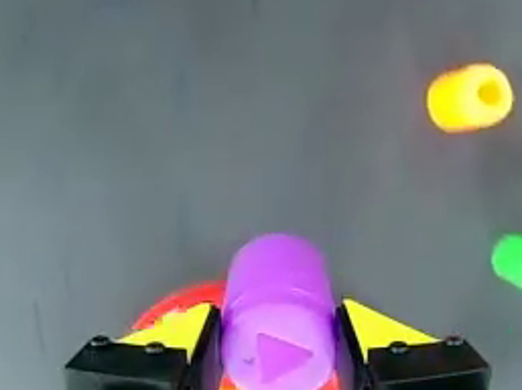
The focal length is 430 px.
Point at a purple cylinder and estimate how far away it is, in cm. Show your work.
Position in the image: (277, 289)
Opposite edges: (224, 317), (332, 317)
Span in pixels = 332 − 224 = 108 px
True span ≈ 2.7 cm
Distance = focal length × true span / span in pixels = 430 × 2.7 / 108 = 10.8 cm
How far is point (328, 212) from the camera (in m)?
0.246
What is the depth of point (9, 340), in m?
0.257
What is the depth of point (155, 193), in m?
0.249
